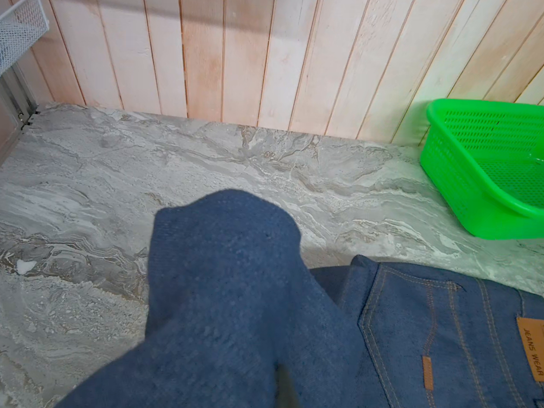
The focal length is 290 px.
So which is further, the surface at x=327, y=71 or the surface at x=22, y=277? I'd go with the surface at x=327, y=71.
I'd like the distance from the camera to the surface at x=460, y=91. I'd say 56.2cm.
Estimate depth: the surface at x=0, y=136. Estimated at 48.0cm.
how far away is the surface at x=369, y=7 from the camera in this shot Somewhere near 45.8cm.
